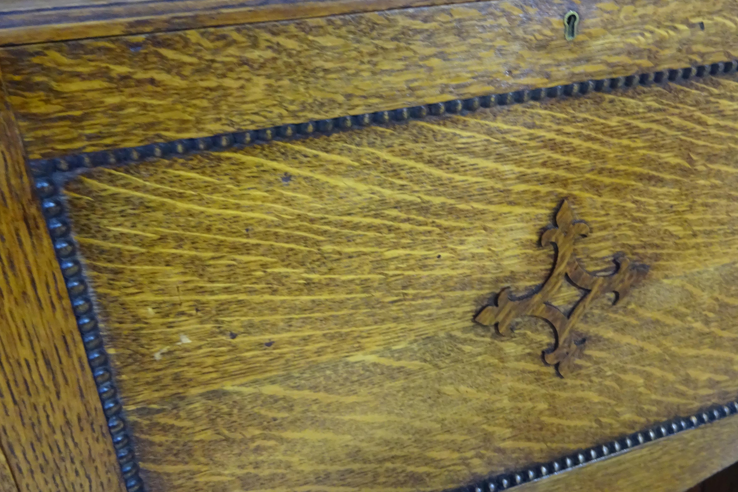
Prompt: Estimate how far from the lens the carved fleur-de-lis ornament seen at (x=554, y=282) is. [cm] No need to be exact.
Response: 76 cm

